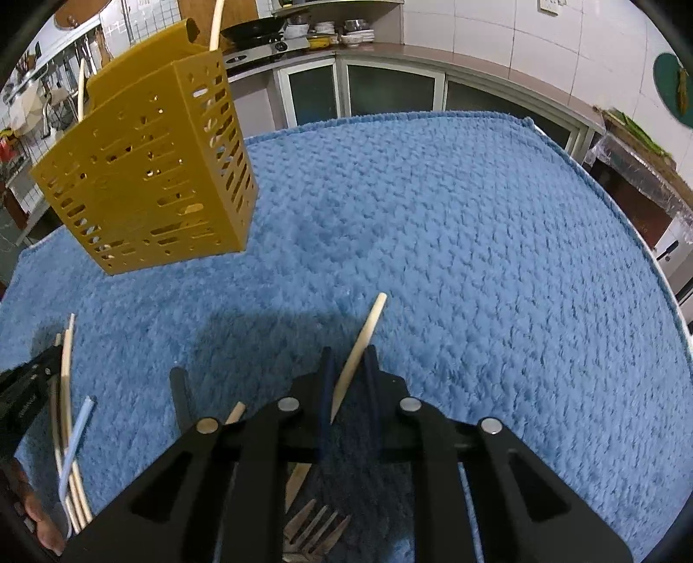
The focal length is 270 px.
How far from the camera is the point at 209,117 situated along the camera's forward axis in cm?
11.0

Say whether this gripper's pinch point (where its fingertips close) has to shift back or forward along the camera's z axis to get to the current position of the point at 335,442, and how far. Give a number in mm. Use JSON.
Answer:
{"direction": "back", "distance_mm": 28}

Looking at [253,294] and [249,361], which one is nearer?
[249,361]

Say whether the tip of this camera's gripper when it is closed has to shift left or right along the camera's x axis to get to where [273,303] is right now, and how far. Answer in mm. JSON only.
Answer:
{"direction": "left", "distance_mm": 42}

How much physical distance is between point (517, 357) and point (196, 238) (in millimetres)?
204

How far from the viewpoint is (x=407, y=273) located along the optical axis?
0.487ft

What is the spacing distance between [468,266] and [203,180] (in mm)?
159

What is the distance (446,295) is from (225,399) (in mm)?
128

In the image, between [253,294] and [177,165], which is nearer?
[177,165]

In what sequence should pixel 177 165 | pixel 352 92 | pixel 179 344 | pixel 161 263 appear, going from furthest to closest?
pixel 352 92 → pixel 161 263 → pixel 179 344 → pixel 177 165

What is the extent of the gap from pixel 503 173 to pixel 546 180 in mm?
59

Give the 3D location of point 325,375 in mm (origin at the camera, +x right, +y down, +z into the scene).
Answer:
(-8, 33, 94)

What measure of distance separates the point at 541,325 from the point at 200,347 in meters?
0.20

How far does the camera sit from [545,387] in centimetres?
10.4

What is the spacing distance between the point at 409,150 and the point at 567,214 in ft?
0.54

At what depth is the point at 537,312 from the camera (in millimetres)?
129

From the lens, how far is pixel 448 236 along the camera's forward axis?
164 millimetres

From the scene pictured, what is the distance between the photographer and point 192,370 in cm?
12.1

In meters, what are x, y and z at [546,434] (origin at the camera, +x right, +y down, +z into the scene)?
(0.100, 0.076, 0.090)

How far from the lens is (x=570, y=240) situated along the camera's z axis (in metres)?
0.16

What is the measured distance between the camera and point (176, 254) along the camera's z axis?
0.16 meters

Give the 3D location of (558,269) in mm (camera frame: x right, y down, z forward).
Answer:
(149, -10, 144)

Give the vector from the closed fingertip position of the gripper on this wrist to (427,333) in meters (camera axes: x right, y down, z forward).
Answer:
(0.039, -0.012, -0.001)

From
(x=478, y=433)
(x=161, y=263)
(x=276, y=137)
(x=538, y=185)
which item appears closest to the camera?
(x=478, y=433)

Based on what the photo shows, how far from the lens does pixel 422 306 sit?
13.7 cm

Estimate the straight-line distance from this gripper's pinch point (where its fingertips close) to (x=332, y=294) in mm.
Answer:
35

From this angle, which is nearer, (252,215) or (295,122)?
(252,215)
